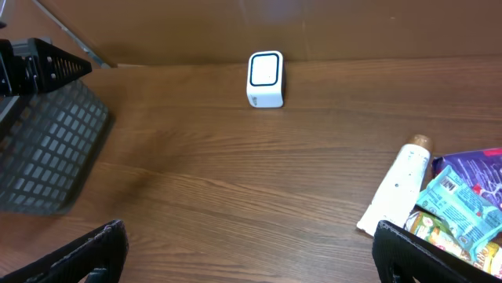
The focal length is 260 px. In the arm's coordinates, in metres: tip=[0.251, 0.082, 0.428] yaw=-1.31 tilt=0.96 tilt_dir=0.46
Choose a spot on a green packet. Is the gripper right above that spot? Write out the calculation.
Green packet: pixel (471, 216)
Where the gripper would land: (315, 269)
Error right in the picture ~ 0.240 m
Error up in the picture ~ 0.068 m
Picture right, in the arm's axes = (cos(yaw), sin(yaw)) = (cos(-1.31), sin(-1.31)) = (0.258, -0.966)
Picture up, in the arm's axes = (-sin(yaw), cos(yaw)) = (0.966, 0.258)
Move = error right * picture right + error up * picture up = 0.240 * (0.258, -0.966) + 0.068 * (0.966, 0.258) = (0.128, -0.214) m
Goal = tip + move = (0.251, 0.082) + (0.128, -0.214) = (0.379, -0.132) m
Length of the move = sqrt(0.128**2 + (-0.214)**2) = 0.249 m
Lined up (within 0.02 m)? 0.249 >= 0.02, so no
